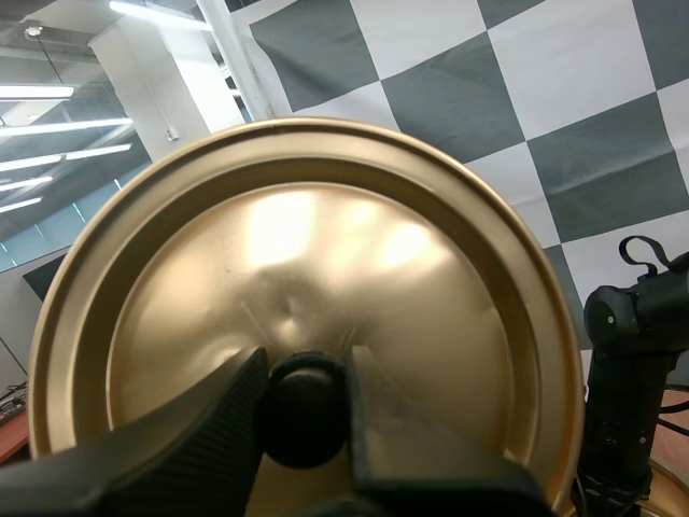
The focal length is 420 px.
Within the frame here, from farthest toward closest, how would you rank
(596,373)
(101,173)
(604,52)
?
(101,173) → (604,52) → (596,373)

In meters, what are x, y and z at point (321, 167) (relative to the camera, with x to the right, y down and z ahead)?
(-0.011, -0.032, 0.148)

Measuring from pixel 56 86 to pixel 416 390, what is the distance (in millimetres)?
5113

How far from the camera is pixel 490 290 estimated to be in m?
0.145

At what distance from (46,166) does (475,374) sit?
17.757ft

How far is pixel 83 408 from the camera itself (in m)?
0.139

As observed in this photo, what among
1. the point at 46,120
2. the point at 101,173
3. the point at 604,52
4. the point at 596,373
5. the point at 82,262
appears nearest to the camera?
the point at 82,262

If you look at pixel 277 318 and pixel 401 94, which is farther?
pixel 401 94

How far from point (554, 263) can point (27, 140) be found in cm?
501.9

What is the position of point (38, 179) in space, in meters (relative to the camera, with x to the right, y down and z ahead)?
(-3.376, -0.841, 4.455)

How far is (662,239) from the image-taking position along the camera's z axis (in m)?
0.543

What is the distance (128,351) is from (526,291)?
0.139 metres

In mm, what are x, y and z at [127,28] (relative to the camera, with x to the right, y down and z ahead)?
(-2200, -2245, 4059)

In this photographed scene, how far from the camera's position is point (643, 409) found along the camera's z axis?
0.390m

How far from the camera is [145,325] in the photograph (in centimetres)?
14.7

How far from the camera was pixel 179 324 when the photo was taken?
14.6 centimetres

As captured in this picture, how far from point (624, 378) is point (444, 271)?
1.134 ft

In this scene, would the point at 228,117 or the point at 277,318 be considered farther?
the point at 228,117

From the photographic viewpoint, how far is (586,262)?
1.916 feet

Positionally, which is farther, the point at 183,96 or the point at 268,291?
the point at 183,96

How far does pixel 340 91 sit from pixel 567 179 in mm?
344

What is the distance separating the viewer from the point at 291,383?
0.368ft

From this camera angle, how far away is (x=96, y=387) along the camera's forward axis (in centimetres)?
14.3
